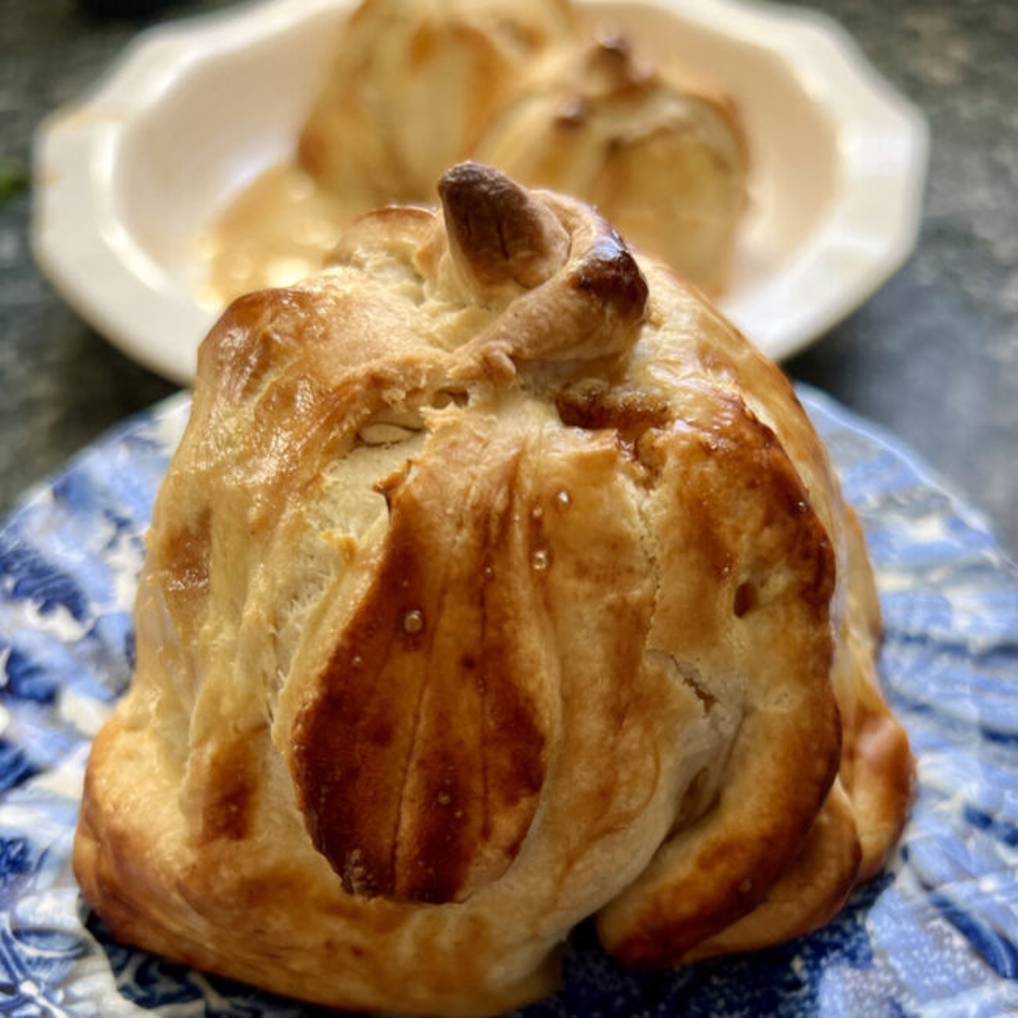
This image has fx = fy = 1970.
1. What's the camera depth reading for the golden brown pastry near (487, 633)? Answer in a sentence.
Seen from the camera, the golden brown pastry near (487, 633) lies at a depth of 8.7 inches.
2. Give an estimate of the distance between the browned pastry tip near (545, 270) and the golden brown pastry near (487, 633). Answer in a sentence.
The 3D distance between the browned pastry tip near (545, 270) and the golden brown pastry near (487, 633) comes to 1.8 inches.
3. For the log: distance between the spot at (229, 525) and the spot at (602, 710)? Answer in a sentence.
The vector from the spot at (229, 525) to the spot at (602, 710) has a length of 2.0 inches.
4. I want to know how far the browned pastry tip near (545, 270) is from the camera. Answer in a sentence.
From where the picture was taken, the browned pastry tip near (545, 270) is about 9.2 inches away.
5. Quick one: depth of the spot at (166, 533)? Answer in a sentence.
Along the camera's viewing axis, the spot at (166, 533) is 9.7 inches out.
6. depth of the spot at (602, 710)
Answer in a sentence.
The image puts the spot at (602, 710) at a depth of 8.9 inches.
